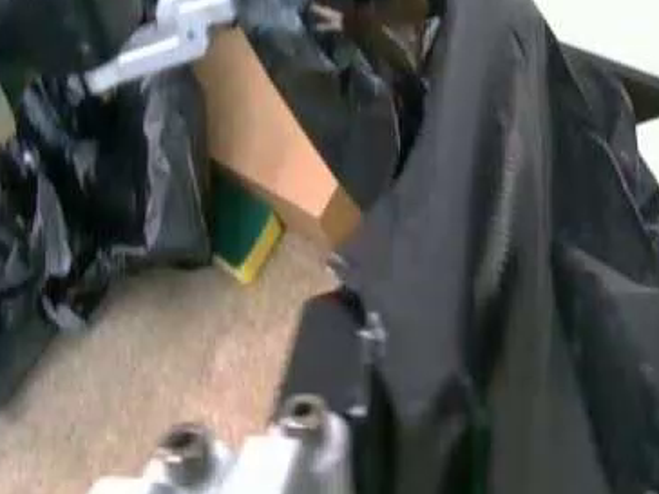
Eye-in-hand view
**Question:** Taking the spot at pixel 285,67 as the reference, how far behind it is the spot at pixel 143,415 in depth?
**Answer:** about 42.7 centimetres

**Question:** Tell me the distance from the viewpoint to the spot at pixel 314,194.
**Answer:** about 63.0 centimetres

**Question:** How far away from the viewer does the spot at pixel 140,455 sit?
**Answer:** about 61.9 centimetres

